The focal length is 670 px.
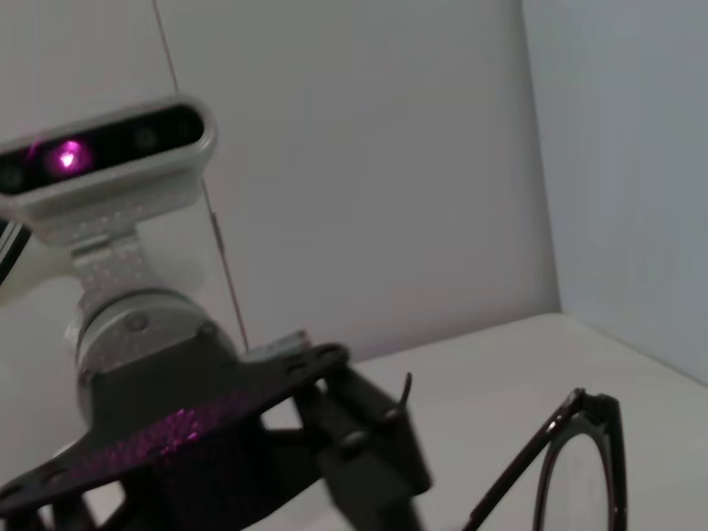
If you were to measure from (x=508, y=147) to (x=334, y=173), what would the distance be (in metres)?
0.21

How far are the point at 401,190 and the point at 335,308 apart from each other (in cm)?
15.4

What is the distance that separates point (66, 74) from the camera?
2.130ft

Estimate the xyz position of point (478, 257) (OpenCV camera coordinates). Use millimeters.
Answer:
(140, -12, 804)

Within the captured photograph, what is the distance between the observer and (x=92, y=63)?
0.65 m

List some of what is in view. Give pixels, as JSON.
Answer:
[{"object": "black glasses", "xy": [584, 441]}]

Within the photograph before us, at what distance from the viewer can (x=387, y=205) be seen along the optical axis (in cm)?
76.0

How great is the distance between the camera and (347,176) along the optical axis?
74.1 centimetres

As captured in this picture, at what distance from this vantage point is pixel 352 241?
761 millimetres

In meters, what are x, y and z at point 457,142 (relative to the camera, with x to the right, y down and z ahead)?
(0.109, -0.142, 0.761)

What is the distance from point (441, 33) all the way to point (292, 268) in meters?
0.30

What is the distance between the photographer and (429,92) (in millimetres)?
739

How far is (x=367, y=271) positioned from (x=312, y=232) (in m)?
0.08

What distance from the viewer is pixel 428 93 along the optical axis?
0.74 metres

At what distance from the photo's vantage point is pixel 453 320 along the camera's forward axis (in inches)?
32.08
